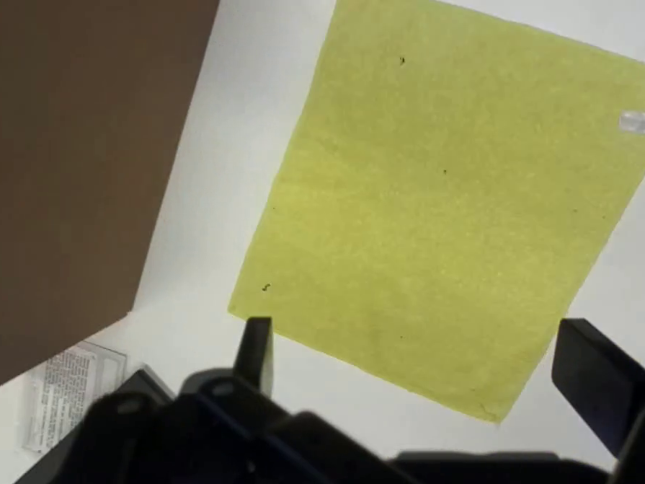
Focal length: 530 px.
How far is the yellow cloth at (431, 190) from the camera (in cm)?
50.6
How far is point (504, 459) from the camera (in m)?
0.097
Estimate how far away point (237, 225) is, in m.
0.570
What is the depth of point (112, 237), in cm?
51.3
